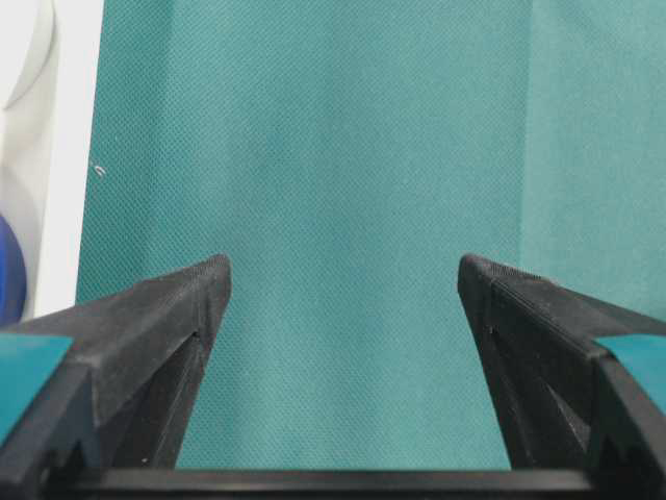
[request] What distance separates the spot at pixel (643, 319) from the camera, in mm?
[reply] roughly 111 mm
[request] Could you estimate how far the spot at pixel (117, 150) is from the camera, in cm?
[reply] roughly 23.0 cm
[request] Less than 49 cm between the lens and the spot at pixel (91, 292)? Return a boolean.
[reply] true
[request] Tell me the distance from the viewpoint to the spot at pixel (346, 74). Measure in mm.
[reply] roughly 239 mm
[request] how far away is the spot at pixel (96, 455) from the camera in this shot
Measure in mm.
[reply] roughly 99 mm
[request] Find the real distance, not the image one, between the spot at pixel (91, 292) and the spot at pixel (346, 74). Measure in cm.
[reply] roughly 11.7 cm
